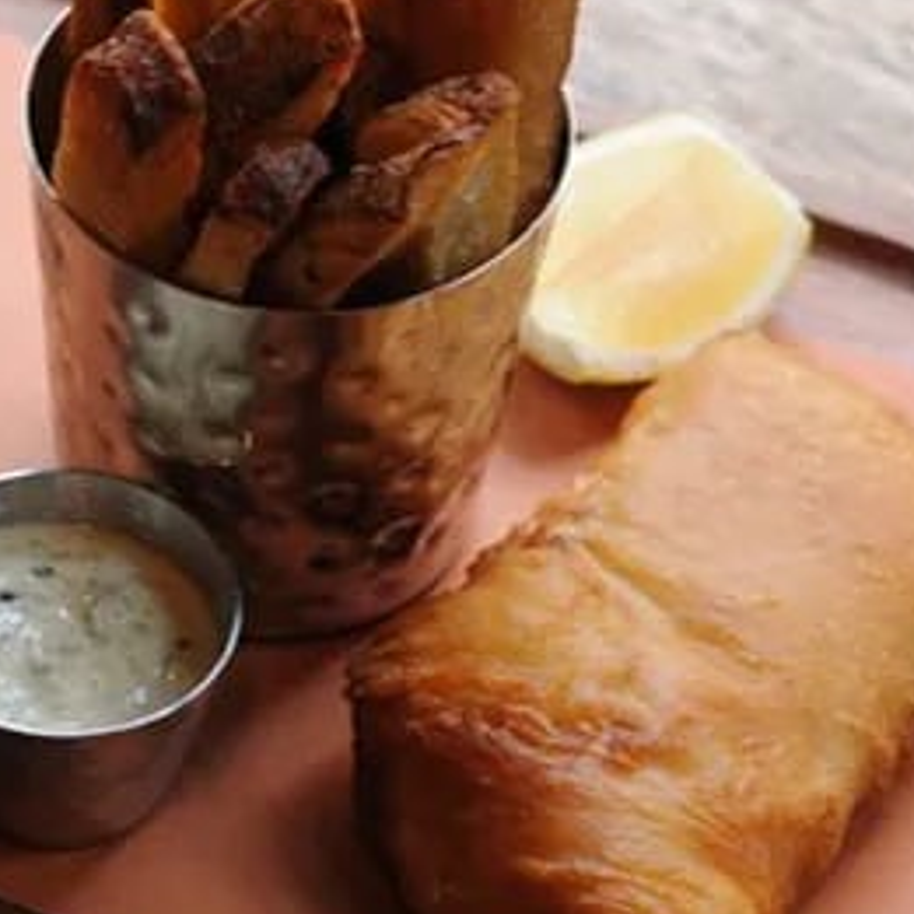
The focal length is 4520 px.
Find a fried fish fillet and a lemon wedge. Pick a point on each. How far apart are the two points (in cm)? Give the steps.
Fried fish fillet: at (677, 698), depth ≈ 74.1 cm
Lemon wedge: at (660, 250), depth ≈ 84.4 cm
Offset in the image plane ≈ 7.9 cm
Depth offset = 84.4 - 74.1 = 10.3 cm
Straight-line distance = √(offset in the image plane² + depth offset²) = √(7.9² + 10.3²) = 13.0 cm
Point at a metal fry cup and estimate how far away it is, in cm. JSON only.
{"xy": [285, 404], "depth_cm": 75.4}
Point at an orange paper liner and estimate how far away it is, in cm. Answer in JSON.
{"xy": [271, 772], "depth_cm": 77.5}
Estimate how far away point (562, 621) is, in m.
0.750
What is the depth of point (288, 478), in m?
0.769
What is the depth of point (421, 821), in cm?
74.0
